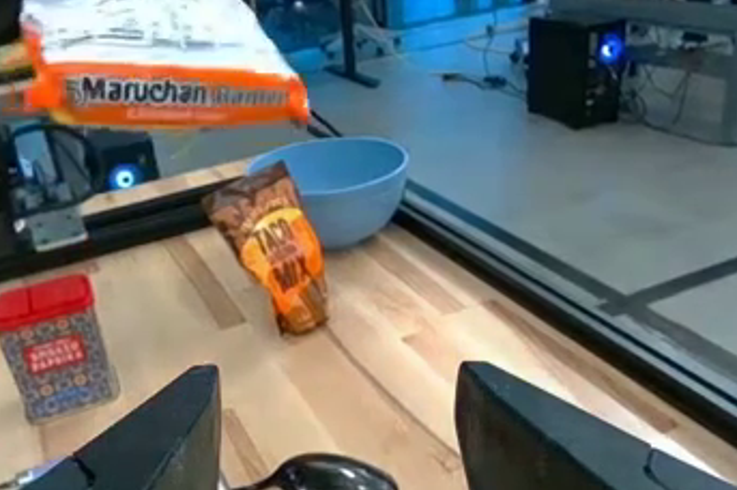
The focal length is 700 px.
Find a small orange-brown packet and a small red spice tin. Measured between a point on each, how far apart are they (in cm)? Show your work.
Small orange-brown packet: pixel (254, 211), depth: about 50.9 cm
Small red spice tin: pixel (44, 321), depth: about 44.4 cm
Difference in the image plane: about 15.1 cm
Depth difference = 50.9 - 44.4 = 6.5 cm
Distance = sqrt(difference in the image plane^2 + depth difference^2) = sqrt(15.1^2 + 6.5^2) = 16.4 cm
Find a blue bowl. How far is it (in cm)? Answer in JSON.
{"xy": [344, 168], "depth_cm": 70.2}
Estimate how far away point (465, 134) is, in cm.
362.4
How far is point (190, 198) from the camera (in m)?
0.770
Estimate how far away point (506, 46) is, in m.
4.698
